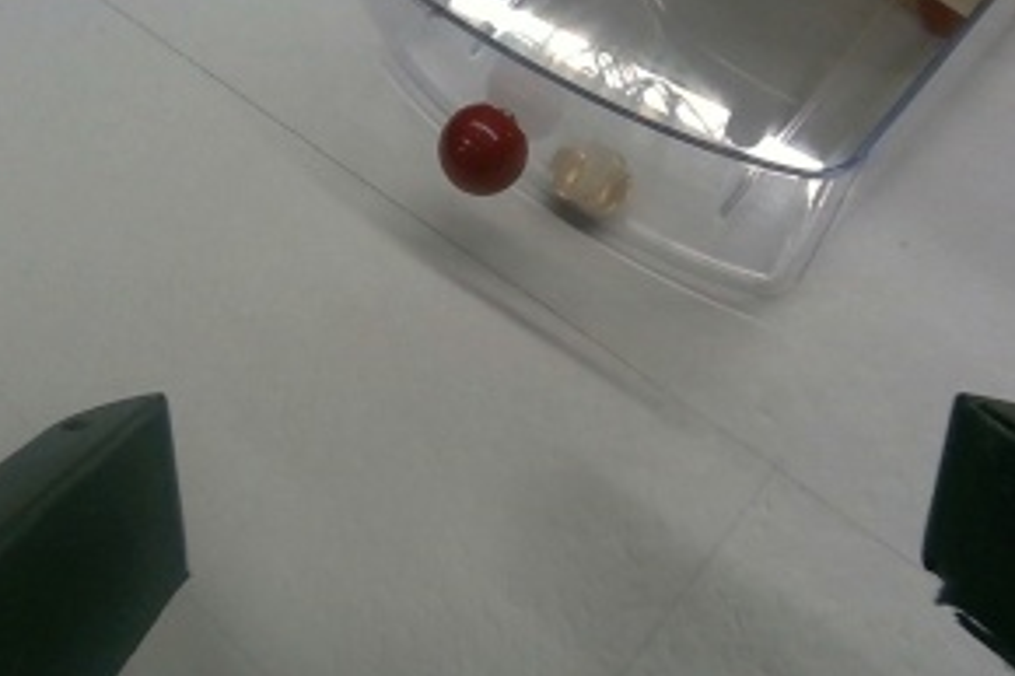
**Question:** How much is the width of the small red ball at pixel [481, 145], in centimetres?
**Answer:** approximately 1.6 cm

